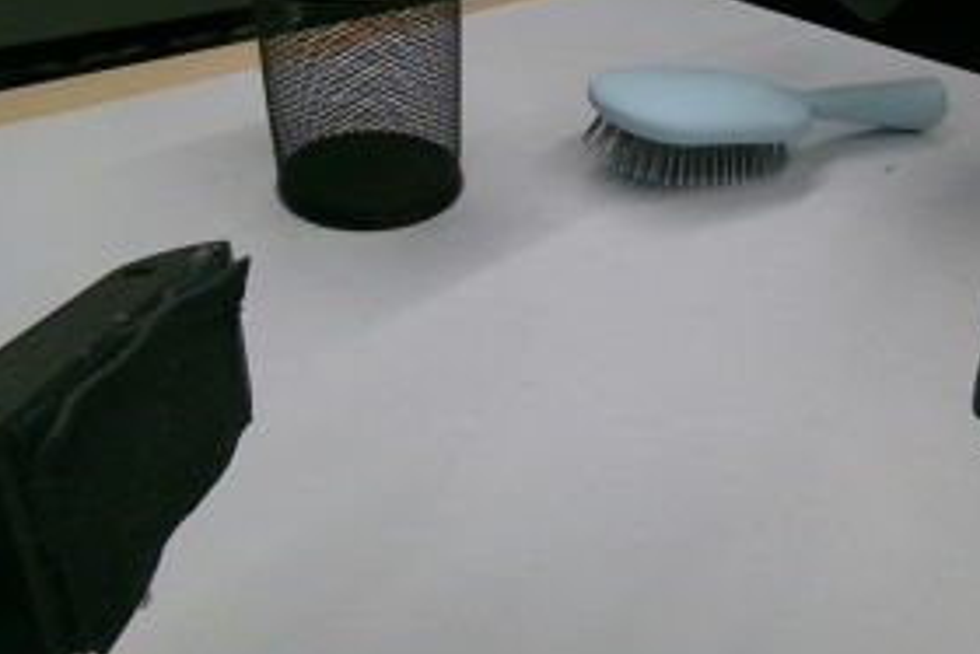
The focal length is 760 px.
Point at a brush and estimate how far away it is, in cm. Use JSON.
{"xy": [694, 127], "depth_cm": 34.9}
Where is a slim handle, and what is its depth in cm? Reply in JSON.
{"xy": [901, 103], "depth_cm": 43.4}
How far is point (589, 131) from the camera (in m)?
0.393
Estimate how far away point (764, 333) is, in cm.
28.5
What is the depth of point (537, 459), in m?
0.228
